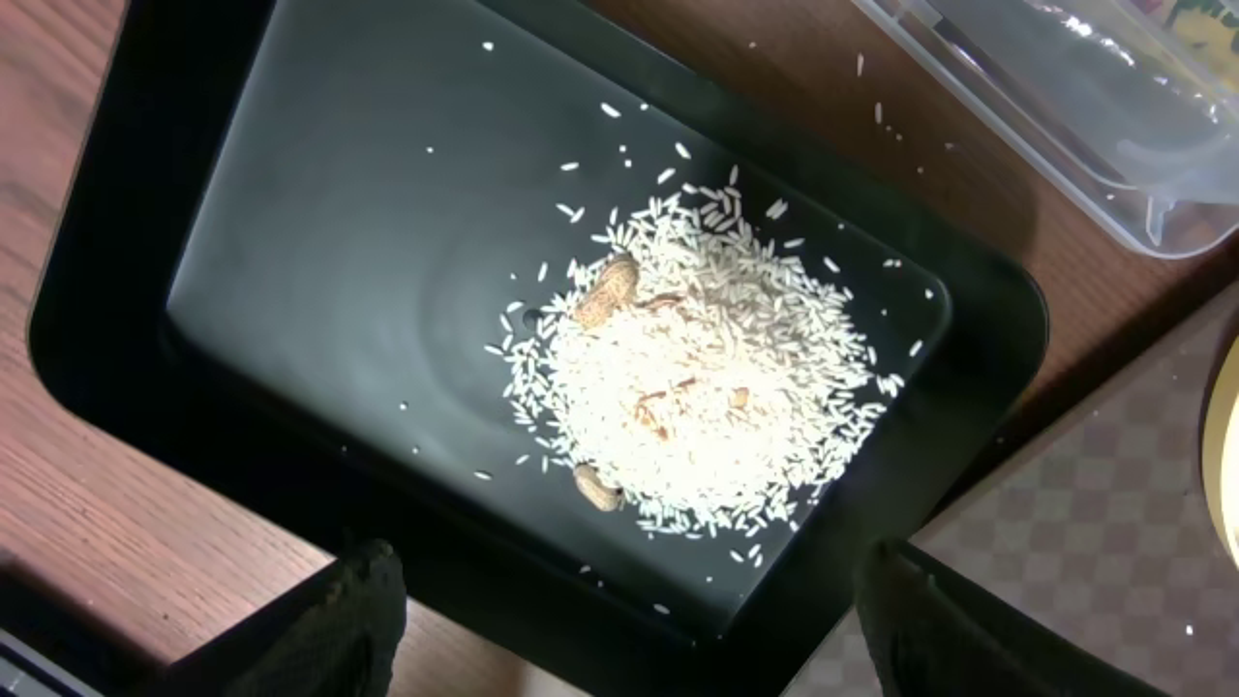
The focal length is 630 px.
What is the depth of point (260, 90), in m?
0.213
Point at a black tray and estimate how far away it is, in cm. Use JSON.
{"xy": [312, 306], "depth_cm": 22.9}
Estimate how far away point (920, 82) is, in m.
0.197
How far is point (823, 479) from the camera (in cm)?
22.9
